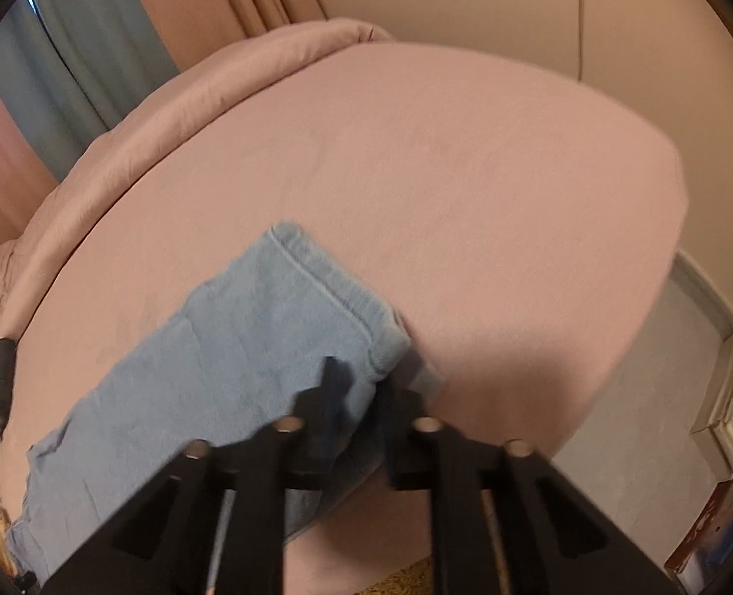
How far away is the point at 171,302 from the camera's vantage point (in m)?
0.212

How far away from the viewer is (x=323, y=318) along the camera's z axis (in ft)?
0.518

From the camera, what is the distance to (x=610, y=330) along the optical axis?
123 millimetres

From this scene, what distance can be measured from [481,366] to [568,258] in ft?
0.281

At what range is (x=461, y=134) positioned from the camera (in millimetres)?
225

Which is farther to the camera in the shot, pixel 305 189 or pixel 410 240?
pixel 305 189

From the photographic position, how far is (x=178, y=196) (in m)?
0.318

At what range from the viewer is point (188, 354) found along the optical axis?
0.569 ft

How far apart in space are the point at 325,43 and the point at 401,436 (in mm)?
743

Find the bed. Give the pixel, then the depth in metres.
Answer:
[457, 192], 0.192 metres

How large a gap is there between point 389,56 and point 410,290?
0.464 metres

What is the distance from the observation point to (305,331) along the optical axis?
0.515 ft

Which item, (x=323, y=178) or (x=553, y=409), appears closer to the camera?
(x=553, y=409)

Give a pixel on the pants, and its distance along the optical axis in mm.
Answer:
[201,363], 167 mm

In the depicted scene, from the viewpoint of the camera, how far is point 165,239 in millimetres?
269

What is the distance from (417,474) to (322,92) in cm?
45.9

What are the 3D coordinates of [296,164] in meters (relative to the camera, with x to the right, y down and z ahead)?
(-0.066, -0.126, 0.261)

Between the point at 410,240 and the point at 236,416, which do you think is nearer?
the point at 236,416

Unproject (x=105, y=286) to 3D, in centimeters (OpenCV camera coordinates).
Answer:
(-32.9, -1.1, 27.6)
